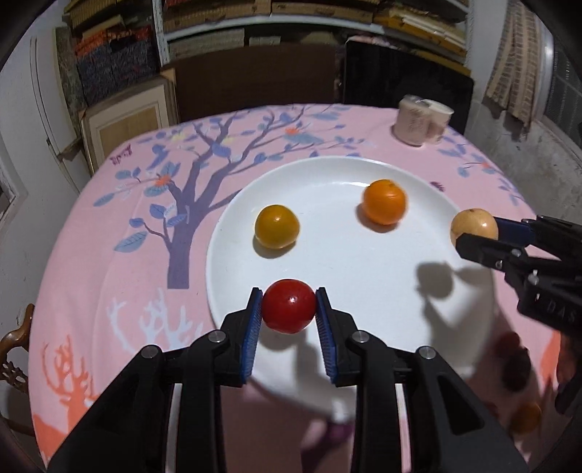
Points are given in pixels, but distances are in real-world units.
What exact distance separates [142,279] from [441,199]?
1.078 feet

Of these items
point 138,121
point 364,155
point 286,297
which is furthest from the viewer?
point 138,121

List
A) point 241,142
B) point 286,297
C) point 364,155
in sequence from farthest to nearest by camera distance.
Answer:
point 241,142
point 364,155
point 286,297

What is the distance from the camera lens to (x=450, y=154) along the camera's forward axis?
348 mm

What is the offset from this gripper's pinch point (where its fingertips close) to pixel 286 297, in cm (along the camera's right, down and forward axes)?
(0.0, -0.6, -2.1)

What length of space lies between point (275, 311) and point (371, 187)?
154mm

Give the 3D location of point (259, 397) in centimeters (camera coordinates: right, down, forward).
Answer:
(-2.0, 11.0, 12.8)

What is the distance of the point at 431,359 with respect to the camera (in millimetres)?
57

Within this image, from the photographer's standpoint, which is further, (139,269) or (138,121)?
(138,121)

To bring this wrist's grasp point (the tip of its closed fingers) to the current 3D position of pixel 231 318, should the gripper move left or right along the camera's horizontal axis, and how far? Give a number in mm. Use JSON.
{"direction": "left", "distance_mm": 24}

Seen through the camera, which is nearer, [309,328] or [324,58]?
[309,328]

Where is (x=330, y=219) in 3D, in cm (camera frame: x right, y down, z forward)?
(4.3, -2.1, 22.3)

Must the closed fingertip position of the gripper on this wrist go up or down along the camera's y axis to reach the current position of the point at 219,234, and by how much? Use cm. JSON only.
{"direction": "up", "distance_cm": 3.9}

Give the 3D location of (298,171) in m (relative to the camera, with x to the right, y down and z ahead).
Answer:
(0.011, -0.075, 0.238)

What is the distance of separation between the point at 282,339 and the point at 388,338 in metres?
0.081

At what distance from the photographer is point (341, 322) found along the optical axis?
0.281 feet

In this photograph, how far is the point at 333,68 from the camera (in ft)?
2.988

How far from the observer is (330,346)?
74mm

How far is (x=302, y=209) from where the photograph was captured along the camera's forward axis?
229 mm

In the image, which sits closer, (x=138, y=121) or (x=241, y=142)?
(x=241, y=142)

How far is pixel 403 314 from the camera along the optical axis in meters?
0.160

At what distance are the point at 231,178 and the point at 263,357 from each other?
0.221m

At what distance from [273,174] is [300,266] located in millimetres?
101

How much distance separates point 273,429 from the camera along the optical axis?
0.367 feet

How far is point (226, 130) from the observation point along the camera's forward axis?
1.216 feet

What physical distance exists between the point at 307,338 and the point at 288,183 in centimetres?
15.6

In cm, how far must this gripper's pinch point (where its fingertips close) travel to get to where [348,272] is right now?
7.7
